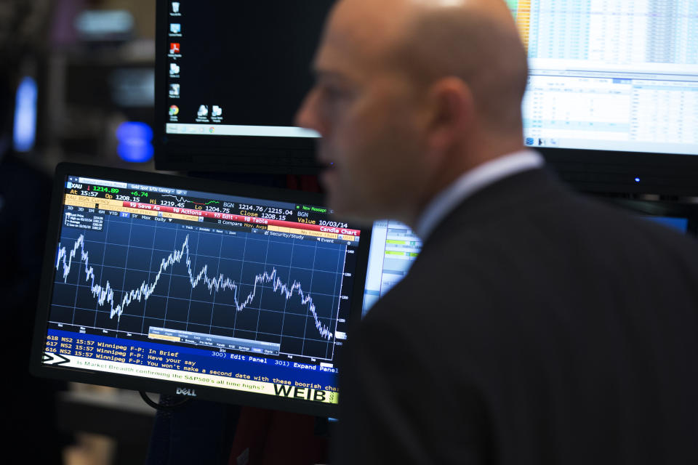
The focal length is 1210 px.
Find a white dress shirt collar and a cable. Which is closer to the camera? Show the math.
White dress shirt collar: at (474, 186), depth ≈ 122.4 cm
Cable: at (161, 405), depth ≈ 180.1 cm
Compare the depths: 122.4 < 180.1
Closer to the camera: white dress shirt collar
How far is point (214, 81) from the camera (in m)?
1.788
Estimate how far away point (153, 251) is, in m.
1.744
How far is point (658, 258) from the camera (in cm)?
120.8
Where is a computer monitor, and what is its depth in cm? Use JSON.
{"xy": [197, 289], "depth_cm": 174.2}
